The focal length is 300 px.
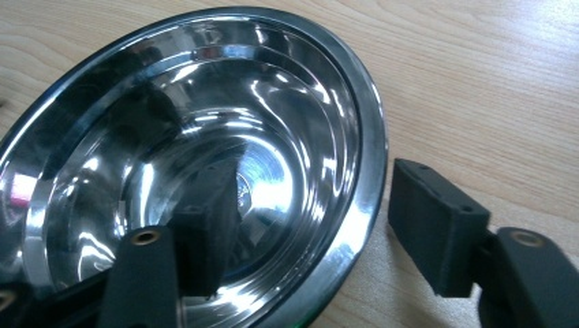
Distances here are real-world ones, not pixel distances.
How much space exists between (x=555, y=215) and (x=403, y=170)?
64 mm

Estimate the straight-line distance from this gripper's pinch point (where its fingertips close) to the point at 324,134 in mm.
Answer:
24

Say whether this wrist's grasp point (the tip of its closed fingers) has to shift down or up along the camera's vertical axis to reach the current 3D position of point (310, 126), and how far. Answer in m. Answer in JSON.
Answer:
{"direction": "up", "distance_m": 0.020}

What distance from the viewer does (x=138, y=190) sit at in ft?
0.387

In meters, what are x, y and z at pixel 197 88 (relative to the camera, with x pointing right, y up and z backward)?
(-0.041, 0.034, -0.134)

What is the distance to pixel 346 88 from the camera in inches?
3.59

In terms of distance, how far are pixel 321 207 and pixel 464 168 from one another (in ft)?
0.214

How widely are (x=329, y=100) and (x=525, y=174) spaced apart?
0.262ft

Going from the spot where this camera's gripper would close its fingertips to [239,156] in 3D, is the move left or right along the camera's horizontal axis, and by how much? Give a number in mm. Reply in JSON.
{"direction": "left", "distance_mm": 30}

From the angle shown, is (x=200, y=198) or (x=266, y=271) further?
(x=266, y=271)

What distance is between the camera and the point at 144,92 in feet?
0.436

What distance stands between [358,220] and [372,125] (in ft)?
0.090

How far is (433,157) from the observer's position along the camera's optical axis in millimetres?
122

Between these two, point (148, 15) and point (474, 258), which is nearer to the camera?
point (474, 258)

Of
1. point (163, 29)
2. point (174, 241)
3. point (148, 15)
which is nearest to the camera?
point (174, 241)

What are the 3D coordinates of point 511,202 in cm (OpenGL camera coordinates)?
(8.1, -1.4, -10.7)

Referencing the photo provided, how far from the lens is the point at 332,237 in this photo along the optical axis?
2.76 inches

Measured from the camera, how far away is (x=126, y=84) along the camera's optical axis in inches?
5.12

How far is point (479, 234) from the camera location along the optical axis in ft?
0.213

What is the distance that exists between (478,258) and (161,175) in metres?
0.114

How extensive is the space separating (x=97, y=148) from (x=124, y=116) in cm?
1.8

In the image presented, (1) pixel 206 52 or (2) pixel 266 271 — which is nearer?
(2) pixel 266 271

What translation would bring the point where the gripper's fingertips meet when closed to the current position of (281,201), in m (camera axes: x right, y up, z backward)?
(-0.012, -0.009, -0.008)

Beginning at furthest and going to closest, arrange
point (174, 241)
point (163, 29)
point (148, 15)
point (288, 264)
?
point (148, 15) → point (163, 29) → point (288, 264) → point (174, 241)

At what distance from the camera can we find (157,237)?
0.207 feet

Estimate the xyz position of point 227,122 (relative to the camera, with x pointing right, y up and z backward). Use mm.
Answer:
(-28, 19, -134)

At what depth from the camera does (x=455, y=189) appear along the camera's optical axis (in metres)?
0.073
